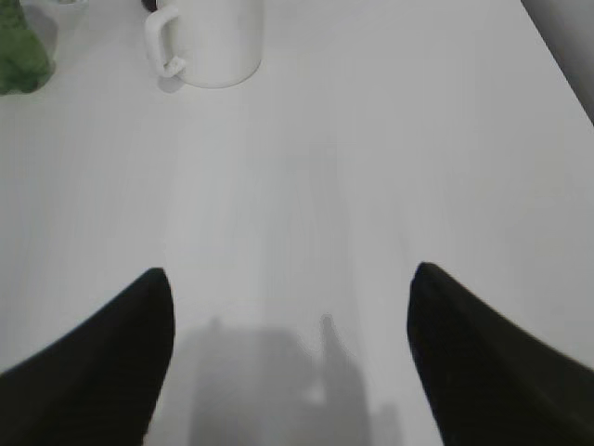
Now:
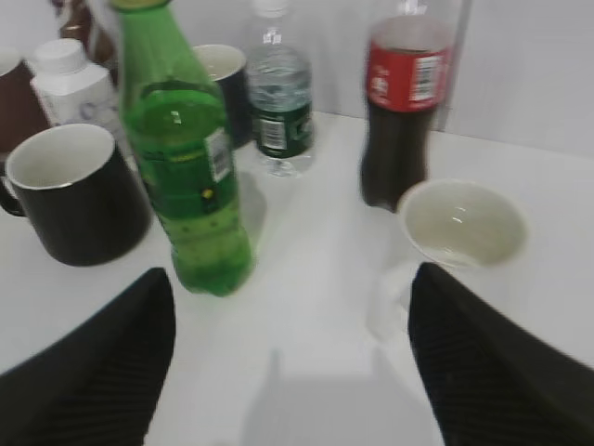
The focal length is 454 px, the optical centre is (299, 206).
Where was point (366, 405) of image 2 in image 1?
[165, 125]
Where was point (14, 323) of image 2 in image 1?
out of view
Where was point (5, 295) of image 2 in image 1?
out of view
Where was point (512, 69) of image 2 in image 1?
out of view
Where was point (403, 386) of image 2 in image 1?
[191, 110]
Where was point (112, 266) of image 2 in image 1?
out of view
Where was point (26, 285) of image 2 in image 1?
out of view
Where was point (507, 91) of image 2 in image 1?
out of view
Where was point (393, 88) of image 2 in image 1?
out of view
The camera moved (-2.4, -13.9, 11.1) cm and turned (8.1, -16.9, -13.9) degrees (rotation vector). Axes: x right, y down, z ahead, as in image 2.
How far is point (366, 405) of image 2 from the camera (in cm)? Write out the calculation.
Match in image 1: (165, 125)
Lens distortion: small
Without the rotation = (165, 125) rotated by (-8.1, 16.9, 13.9) degrees = (317, 179)
Disparity in y = 179 − 405 = -226 px
Pixels from centre = 179 − 206 = -27 px
Depth = (focal length × move down − pixels from centre × move ahead) ÷ disparity = (454 × (-13.9) − (-27) × 11.1) ÷ (-226) = (-6310.6 − (-299.7)) ÷ (-226) = -6010.9 ÷ (-226) = 26.6 cm
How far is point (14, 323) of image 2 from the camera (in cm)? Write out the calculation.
Match in image 1: out of view, so can't triangulate
Depth by eye ≈ 33.2 cm
